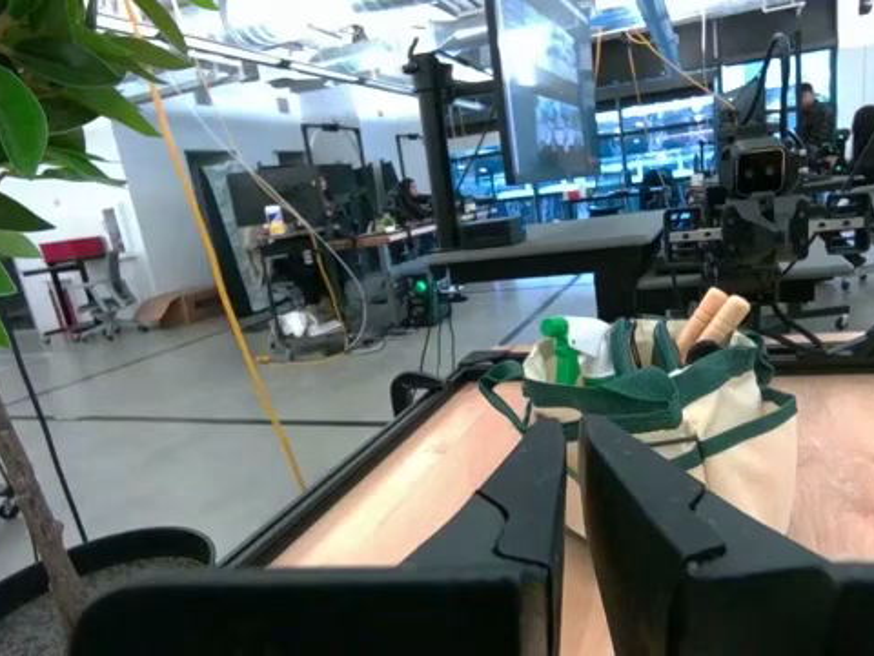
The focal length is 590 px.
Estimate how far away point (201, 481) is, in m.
2.537
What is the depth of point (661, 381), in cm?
31.2
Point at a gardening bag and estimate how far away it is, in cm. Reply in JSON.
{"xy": [705, 409], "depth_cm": 32.4}
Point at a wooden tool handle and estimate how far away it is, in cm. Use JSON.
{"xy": [716, 297], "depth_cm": 44.1}
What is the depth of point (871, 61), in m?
4.877
